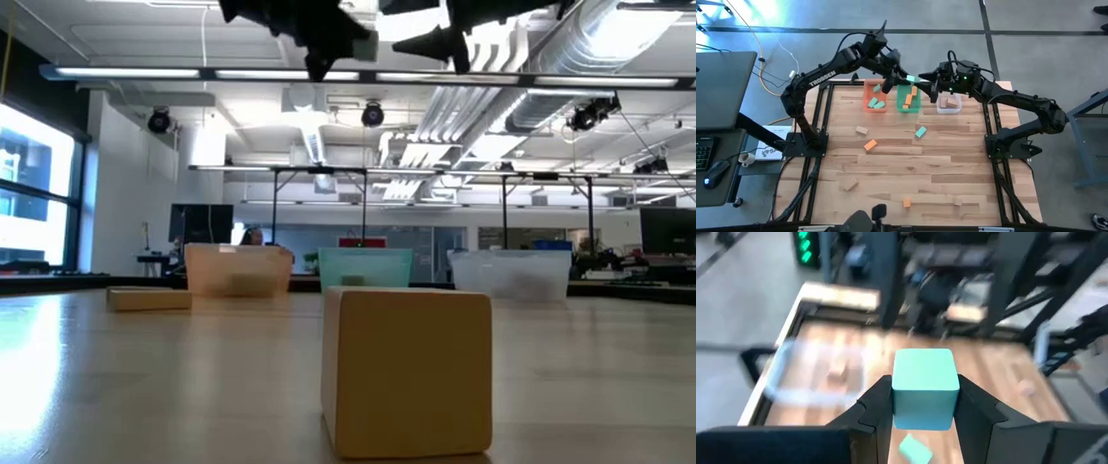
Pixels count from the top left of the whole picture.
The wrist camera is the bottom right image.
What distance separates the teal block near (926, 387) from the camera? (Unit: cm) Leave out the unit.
9.1
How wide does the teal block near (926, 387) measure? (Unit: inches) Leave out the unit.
1.1
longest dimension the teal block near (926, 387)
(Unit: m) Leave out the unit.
0.041
